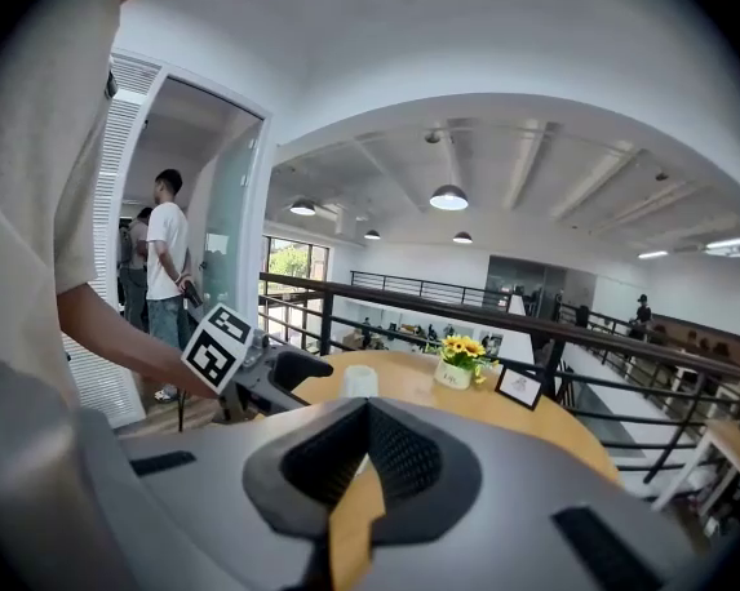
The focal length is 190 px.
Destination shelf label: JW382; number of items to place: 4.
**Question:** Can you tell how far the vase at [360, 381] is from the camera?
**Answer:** ~0.243 metres

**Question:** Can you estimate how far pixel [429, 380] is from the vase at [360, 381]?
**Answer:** ~0.463 metres

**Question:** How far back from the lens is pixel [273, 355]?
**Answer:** ~0.252 metres

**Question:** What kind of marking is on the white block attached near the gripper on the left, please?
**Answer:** Black-and-white square marker patterns

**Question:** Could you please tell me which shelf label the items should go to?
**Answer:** The items should go to the shelf labelled JW382.

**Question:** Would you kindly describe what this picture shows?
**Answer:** A wide-angle view past a gripper shows a round wooden table with yellow flowers and a small framed picture beside a dark railing, with people in a doorway on the left and a large bright room beyond.

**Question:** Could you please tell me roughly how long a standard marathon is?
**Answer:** About 42.2 kilometres

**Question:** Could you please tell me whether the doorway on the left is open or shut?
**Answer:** The doorway on the left is open.

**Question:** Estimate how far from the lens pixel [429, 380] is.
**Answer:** ~0.614 metres

